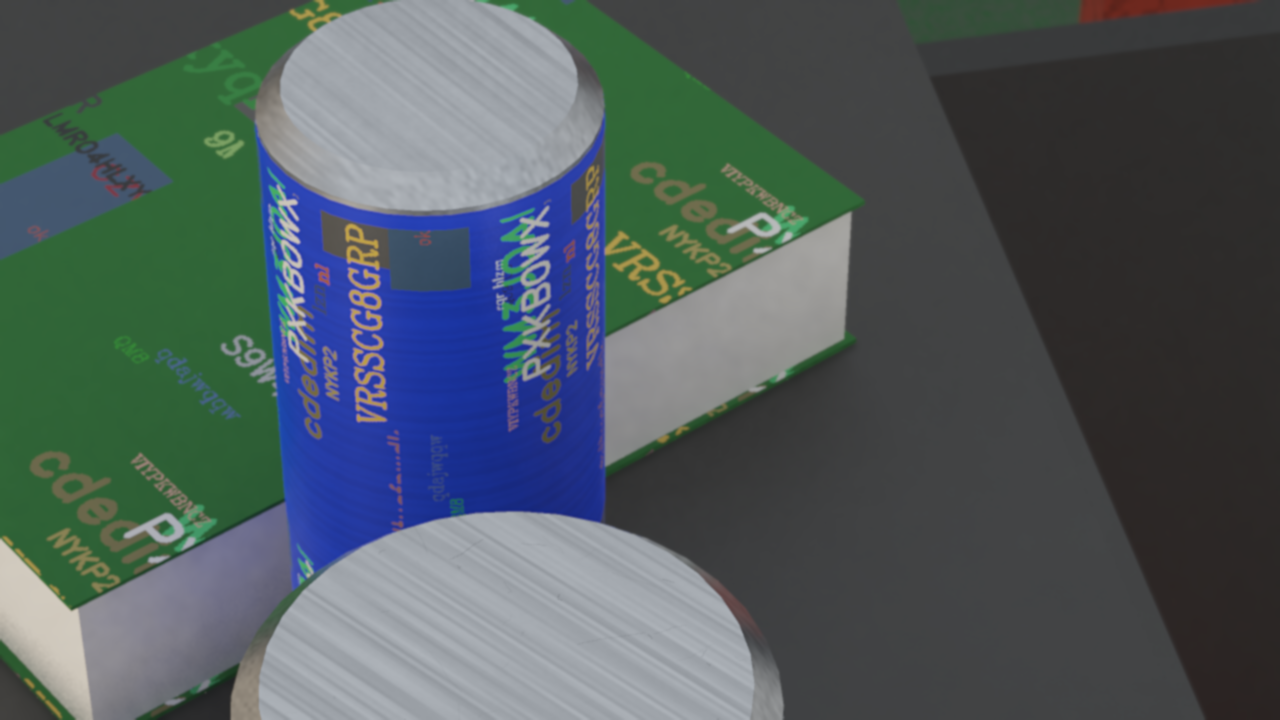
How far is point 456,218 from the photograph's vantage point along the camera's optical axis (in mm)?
510

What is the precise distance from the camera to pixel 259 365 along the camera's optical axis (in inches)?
24.69

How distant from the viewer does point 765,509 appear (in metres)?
0.651

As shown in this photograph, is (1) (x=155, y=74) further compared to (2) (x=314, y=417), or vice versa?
(1) (x=155, y=74)

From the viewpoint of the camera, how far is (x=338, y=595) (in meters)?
0.475

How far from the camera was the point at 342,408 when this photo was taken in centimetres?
53.8

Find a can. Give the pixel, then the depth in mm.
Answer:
(433, 272), 516 mm

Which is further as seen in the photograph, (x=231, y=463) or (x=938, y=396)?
(x=938, y=396)

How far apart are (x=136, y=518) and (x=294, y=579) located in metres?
0.033

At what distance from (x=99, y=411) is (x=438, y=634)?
165 millimetres

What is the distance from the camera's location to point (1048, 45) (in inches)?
48.14

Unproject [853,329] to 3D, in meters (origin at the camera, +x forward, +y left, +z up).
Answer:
(0.691, -0.042, 0.006)

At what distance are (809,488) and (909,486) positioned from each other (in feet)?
0.062

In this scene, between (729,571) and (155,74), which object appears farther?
(155,74)

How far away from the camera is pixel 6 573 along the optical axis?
0.605 metres

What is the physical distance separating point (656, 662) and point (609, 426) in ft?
0.619

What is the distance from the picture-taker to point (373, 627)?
1.545ft

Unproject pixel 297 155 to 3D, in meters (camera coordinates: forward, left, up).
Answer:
(0.515, 0.051, 0.030)
